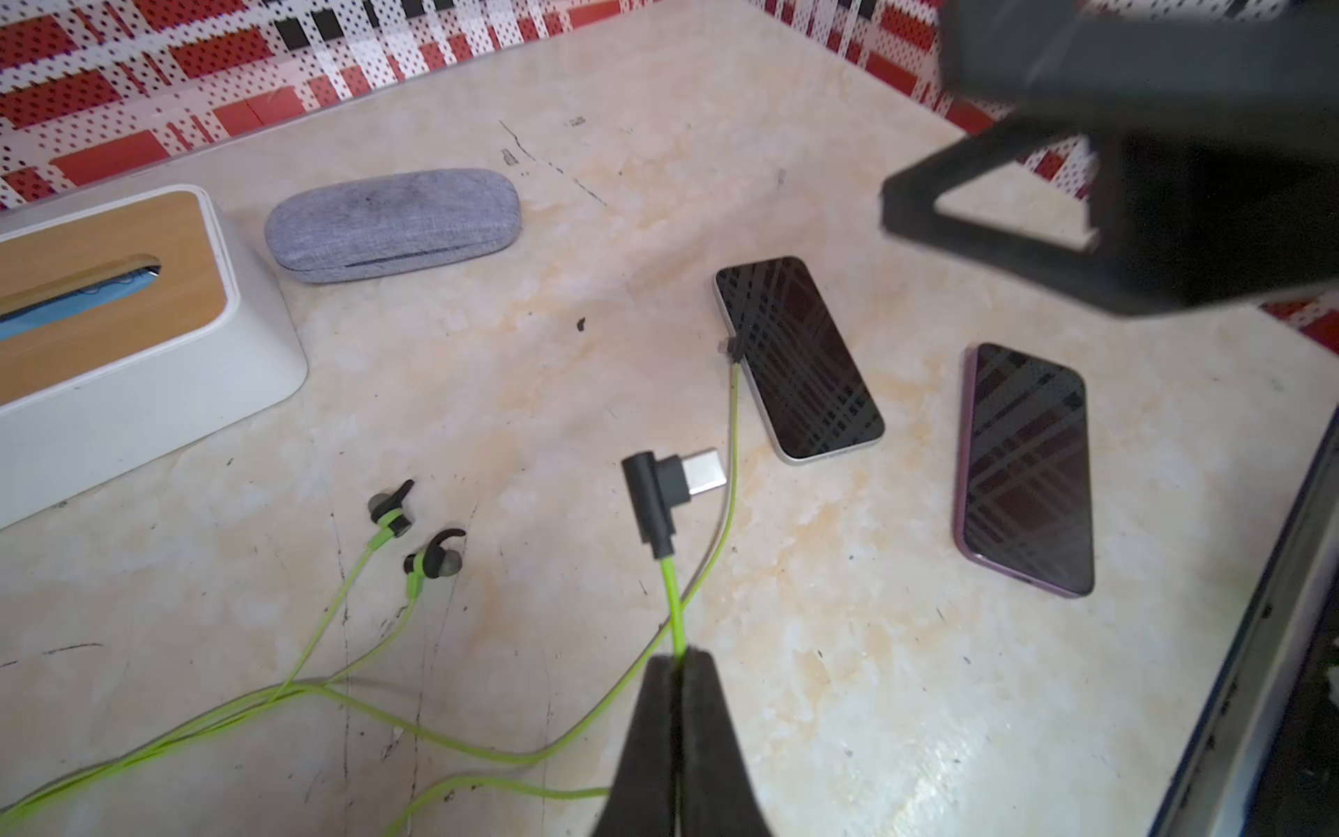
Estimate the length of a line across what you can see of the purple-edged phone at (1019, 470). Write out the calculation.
Physical size ≈ 8.0 cm
Edges: (959, 470), (1088, 470)
Size in pixels = 1088 - 959 = 129 px
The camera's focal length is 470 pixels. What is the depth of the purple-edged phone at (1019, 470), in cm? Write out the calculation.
Distance = focal length × physical size / size in pixels = 470 × 8.0 / 129 = 29.1 cm
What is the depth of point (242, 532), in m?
0.247
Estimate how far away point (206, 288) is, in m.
0.246
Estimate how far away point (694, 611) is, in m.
0.242
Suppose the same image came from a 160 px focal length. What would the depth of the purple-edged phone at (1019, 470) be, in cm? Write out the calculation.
Distance = focal length × physical size / size in pixels = 160 × 8.0 / 129 = 9.9 cm
